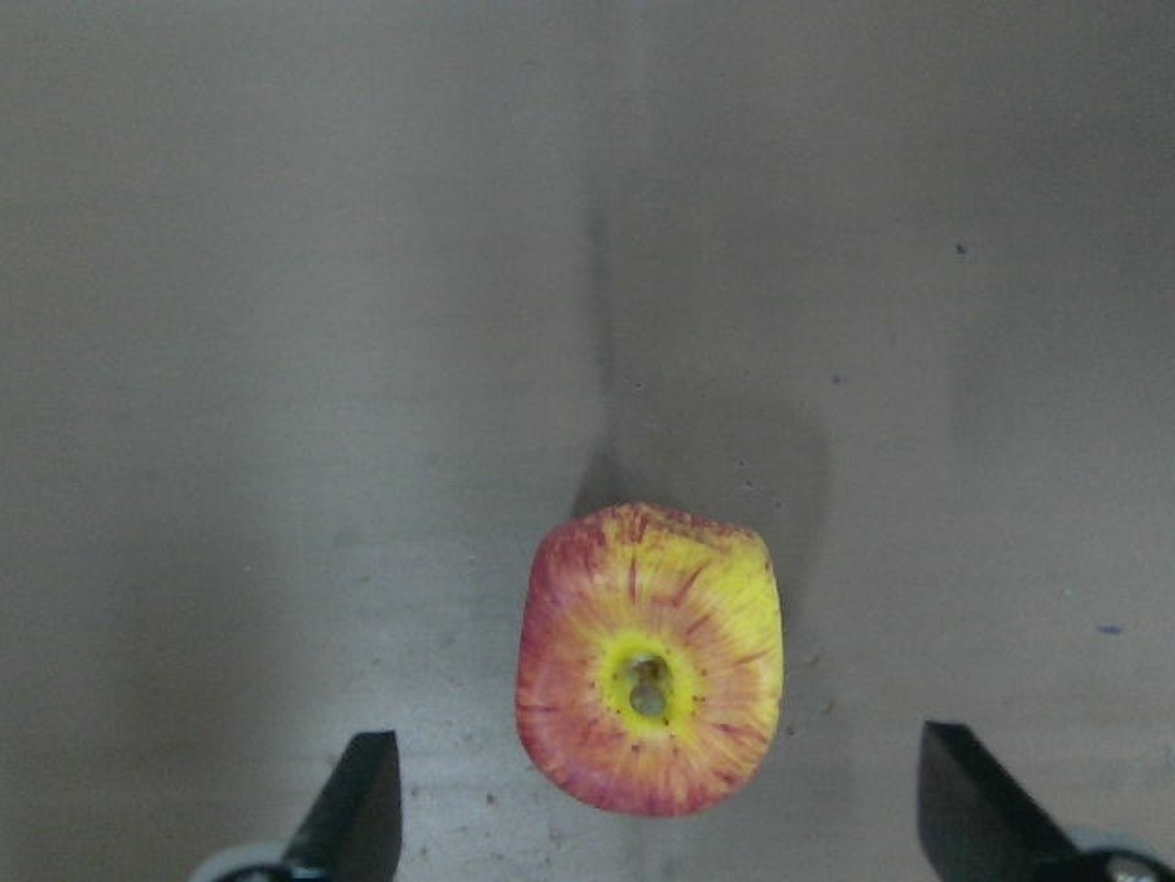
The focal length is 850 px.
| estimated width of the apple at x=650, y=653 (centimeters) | 5.5 |
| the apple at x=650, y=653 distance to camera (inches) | 6.9 |
